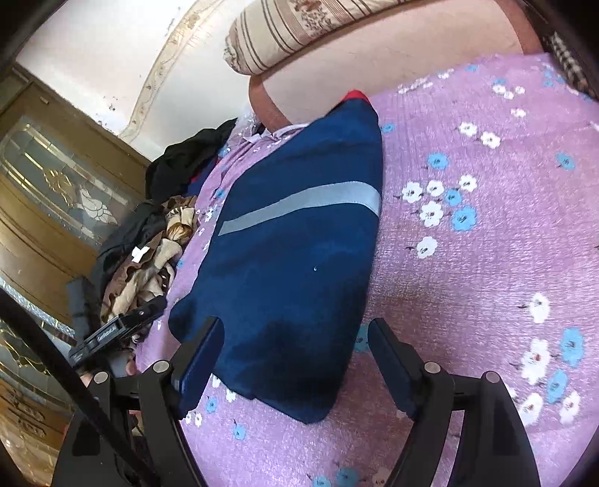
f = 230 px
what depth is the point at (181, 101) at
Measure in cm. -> about 74 cm
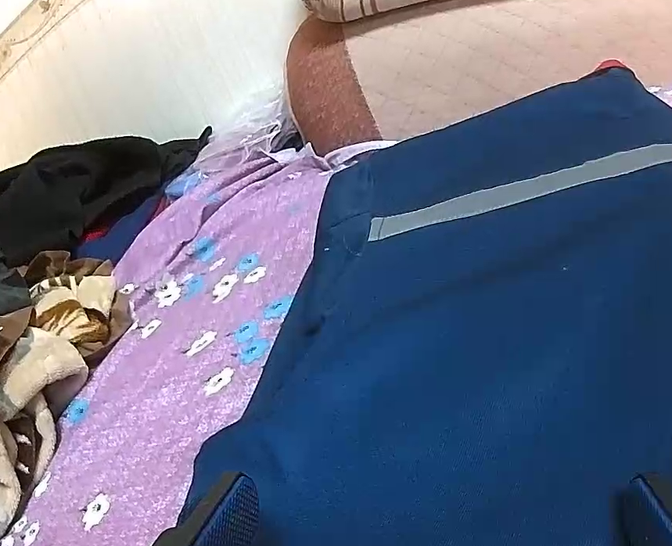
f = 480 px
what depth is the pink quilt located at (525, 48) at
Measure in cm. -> about 50 cm
